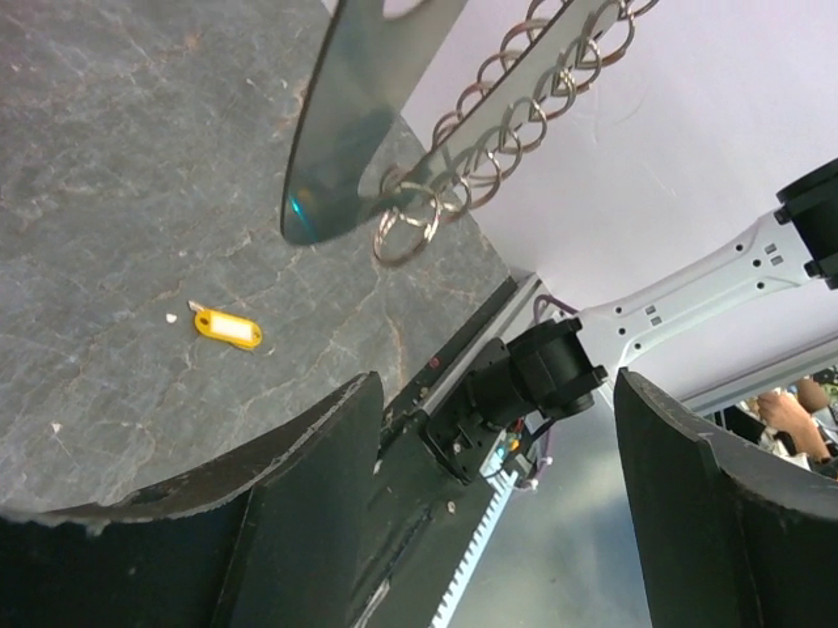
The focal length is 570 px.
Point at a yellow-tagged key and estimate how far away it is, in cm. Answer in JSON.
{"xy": [236, 330], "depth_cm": 40.5}
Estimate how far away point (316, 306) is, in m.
0.483
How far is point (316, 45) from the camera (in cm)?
67.4
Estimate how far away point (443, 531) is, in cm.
47.3
